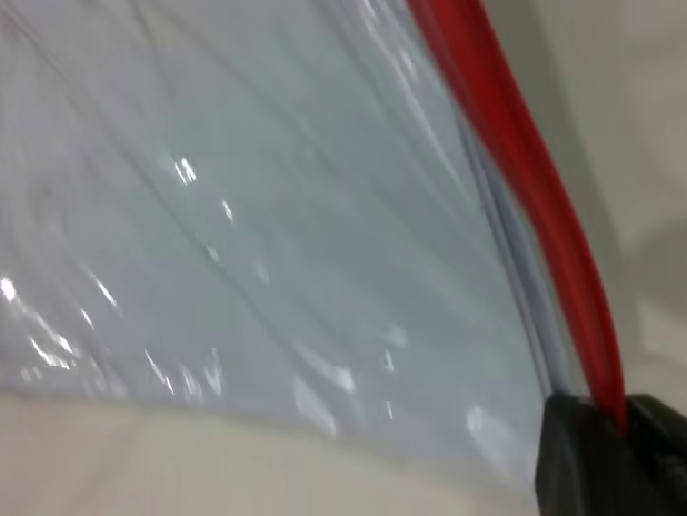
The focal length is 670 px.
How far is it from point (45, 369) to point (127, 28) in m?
0.128

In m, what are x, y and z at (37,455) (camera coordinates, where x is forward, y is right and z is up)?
(0.253, -0.115, -0.074)

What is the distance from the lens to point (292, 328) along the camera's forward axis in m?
0.223

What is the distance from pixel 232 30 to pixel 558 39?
4.04 inches

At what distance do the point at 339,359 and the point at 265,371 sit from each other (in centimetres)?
2.7

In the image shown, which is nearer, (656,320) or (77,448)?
(656,320)

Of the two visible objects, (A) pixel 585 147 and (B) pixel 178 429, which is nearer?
(A) pixel 585 147

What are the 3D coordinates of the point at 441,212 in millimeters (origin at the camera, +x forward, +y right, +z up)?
(203, 29, 13)

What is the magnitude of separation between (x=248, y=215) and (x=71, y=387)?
0.095m

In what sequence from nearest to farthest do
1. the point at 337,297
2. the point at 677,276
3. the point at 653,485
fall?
the point at 653,485
the point at 677,276
the point at 337,297

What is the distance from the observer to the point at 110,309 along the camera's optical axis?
0.807 ft

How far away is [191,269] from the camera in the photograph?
0.775 ft

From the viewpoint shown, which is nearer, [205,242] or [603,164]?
[603,164]

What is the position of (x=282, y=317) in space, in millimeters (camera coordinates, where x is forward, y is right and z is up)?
(224, -20, -20)

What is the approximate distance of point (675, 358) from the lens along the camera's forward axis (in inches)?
7.30

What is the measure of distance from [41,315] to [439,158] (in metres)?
0.159

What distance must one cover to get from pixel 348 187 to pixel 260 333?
0.189ft

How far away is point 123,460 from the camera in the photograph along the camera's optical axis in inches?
9.50

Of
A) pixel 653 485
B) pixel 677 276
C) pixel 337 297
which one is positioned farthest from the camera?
pixel 337 297

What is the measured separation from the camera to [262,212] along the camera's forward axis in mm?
225

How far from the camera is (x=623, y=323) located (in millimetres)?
190

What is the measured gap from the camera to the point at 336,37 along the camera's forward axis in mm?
211

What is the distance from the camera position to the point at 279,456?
224mm
